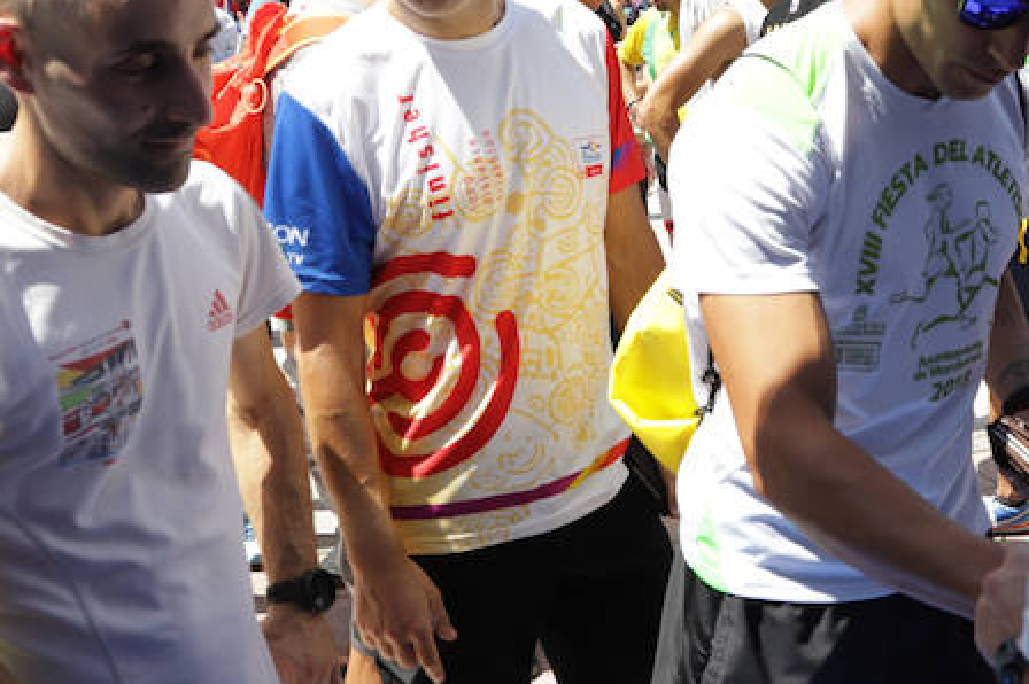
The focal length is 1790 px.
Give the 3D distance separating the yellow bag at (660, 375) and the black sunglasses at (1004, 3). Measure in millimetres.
562 millimetres

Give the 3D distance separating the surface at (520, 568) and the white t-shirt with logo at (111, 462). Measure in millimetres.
697 millimetres

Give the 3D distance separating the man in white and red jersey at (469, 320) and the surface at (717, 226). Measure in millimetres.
593 millimetres

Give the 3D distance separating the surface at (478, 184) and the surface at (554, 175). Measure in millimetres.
111 millimetres

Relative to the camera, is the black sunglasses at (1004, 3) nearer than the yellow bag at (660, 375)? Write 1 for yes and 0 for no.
1

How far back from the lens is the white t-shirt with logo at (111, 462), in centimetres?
144.4 centimetres

